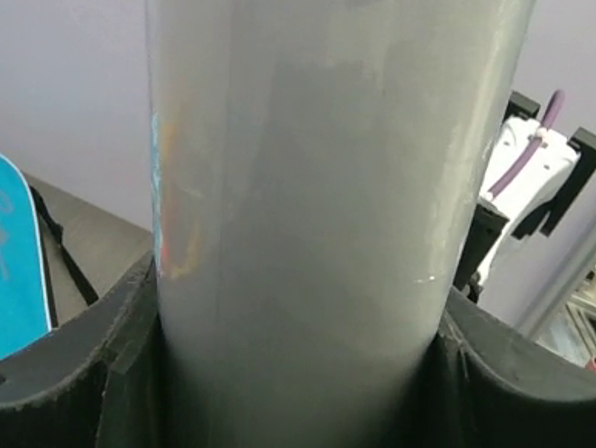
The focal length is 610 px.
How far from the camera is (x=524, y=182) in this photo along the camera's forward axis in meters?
0.432

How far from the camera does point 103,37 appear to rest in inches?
33.05

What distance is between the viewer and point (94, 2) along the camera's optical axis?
2.693 ft

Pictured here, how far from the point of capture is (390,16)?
62 mm

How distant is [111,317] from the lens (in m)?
0.097

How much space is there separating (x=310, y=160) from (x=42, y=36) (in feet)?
2.965

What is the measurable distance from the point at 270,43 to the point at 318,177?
16 millimetres

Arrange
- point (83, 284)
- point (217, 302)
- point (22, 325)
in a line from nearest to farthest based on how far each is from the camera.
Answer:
point (217, 302) < point (22, 325) < point (83, 284)

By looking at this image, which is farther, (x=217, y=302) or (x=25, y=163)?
(x=25, y=163)

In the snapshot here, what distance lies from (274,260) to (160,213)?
0.022 metres

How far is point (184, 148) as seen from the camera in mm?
78

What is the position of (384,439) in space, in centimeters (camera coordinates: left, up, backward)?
(-1.4, -3.5, -10.2)

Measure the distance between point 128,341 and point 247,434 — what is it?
2.4cm

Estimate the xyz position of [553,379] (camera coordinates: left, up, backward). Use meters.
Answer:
(-0.031, -0.019, -0.074)

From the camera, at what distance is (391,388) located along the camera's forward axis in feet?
0.310

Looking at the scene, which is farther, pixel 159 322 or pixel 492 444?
pixel 159 322

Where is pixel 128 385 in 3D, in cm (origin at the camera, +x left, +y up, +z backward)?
(2.4, -2.3, -8.8)

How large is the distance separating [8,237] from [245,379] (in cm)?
74.3

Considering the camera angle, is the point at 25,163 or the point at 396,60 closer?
the point at 396,60

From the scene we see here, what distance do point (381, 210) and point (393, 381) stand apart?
3.2cm

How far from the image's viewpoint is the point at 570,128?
80.3 cm

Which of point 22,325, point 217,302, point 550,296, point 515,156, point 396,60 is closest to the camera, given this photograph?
point 396,60

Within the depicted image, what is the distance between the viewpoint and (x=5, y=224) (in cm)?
76.3
